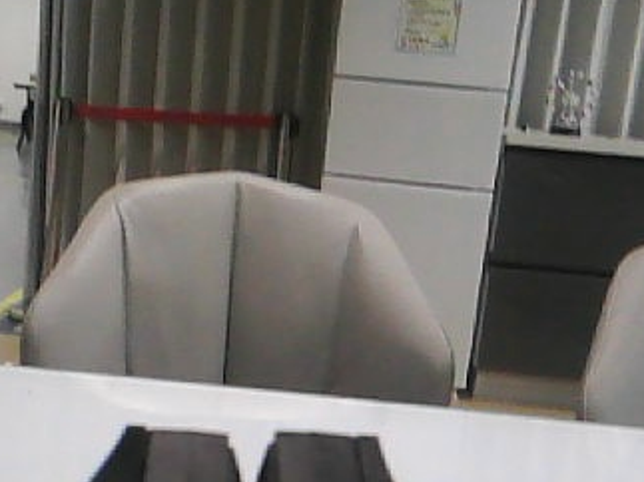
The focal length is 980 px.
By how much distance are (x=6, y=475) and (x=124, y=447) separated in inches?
23.54

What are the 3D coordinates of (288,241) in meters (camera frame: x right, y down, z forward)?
(-0.042, 0.001, 1.210)

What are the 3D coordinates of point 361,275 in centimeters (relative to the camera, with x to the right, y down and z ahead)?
(4.8, 4.2, 118.0)

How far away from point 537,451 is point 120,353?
51.5cm

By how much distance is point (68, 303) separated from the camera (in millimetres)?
1079

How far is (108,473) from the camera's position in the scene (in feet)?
0.33

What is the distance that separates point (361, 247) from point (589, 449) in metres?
0.42

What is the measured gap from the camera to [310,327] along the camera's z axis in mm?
1187

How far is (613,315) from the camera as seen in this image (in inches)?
43.04

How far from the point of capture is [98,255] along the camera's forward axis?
3.699ft

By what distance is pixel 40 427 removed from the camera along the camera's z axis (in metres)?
0.75

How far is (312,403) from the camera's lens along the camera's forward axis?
0.89 m

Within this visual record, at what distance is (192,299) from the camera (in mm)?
1189

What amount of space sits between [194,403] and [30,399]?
0.14 metres

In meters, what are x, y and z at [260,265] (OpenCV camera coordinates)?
(-0.077, 0.031, 1.211)

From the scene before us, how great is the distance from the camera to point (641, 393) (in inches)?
41.70
